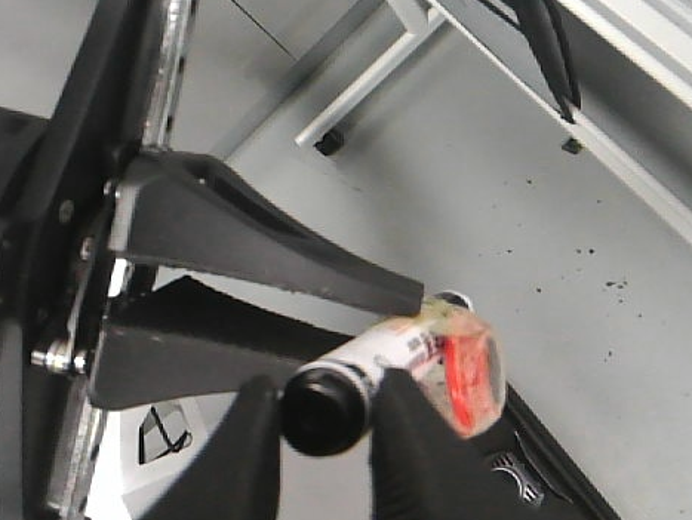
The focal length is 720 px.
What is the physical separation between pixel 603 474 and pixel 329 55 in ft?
2.803

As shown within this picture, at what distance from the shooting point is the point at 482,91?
1.253m

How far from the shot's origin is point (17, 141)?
16.4 centimetres

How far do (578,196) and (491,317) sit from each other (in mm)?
235

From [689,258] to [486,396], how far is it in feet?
3.285

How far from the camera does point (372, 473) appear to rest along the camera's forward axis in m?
0.118

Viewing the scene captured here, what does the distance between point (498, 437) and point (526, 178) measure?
1.355 ft

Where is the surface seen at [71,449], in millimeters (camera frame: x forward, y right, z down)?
(192, -72, 50)

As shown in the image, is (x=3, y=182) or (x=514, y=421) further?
(x=514, y=421)

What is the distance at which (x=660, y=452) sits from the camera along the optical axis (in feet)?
3.369

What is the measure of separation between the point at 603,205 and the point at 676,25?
82.1 cm

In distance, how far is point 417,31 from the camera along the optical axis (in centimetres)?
122.6

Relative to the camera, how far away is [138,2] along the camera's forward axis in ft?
0.561

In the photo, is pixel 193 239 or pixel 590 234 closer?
pixel 193 239

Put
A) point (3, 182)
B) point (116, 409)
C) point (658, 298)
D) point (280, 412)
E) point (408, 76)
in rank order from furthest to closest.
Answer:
point (408, 76) > point (658, 298) > point (116, 409) > point (3, 182) > point (280, 412)

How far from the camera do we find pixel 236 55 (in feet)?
3.933

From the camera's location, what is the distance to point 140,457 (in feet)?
1.987

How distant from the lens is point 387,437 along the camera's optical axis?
0.106 meters

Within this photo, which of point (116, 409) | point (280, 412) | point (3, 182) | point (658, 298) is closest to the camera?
point (280, 412)

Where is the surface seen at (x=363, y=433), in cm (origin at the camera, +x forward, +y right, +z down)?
(11.7, 0.3, 2.7)

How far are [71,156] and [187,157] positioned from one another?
0.031 metres

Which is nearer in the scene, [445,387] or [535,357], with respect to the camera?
[445,387]

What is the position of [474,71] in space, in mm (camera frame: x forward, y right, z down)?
(1268, 226, -330)
